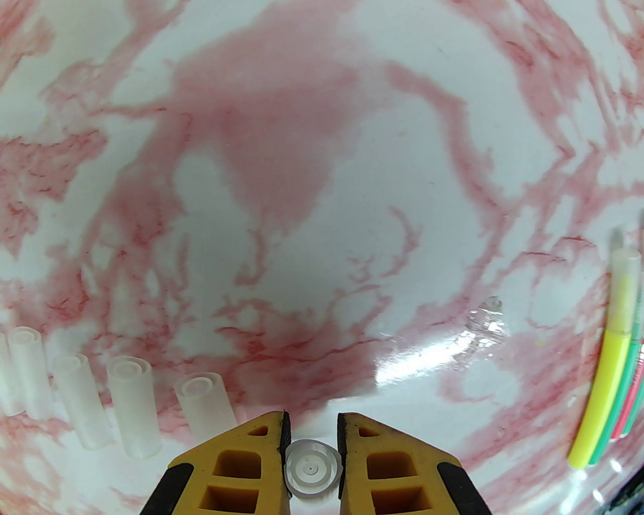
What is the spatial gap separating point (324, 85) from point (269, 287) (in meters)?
0.057

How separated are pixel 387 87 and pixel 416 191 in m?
0.030

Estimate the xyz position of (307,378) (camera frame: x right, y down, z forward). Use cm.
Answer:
(-0.2, 3.6, 10.0)

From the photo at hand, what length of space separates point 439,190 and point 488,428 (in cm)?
9.7

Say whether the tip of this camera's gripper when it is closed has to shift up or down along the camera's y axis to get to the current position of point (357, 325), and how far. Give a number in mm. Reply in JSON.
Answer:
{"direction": "up", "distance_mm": 27}

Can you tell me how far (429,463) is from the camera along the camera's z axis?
0.061 m

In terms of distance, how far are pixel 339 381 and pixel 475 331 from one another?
0.047 metres

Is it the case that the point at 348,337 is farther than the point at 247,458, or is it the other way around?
the point at 348,337

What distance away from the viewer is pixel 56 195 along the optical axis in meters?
0.083

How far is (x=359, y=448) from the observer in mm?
69

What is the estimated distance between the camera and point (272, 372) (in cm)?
9.9

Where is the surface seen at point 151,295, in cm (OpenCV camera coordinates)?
(-4.7, 1.1, 9.2)

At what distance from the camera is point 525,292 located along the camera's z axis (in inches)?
3.87

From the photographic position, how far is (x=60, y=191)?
3.24 inches

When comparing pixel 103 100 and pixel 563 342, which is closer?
pixel 103 100

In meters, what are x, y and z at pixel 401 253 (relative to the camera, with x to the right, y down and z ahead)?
(0.024, -0.002, 0.093)

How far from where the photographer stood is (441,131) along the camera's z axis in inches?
3.37

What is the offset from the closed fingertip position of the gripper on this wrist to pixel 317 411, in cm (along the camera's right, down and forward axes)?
(0.7, 0.3, 1.1)

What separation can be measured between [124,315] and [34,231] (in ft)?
0.150

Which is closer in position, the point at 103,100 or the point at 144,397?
the point at 103,100

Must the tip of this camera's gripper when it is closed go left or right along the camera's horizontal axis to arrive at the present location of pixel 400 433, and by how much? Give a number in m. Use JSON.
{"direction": "right", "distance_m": 0.027}

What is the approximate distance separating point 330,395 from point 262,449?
1.46 inches

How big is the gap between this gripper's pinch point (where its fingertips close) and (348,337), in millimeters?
28

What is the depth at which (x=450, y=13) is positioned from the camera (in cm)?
7.7

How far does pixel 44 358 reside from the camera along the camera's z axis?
0.310ft
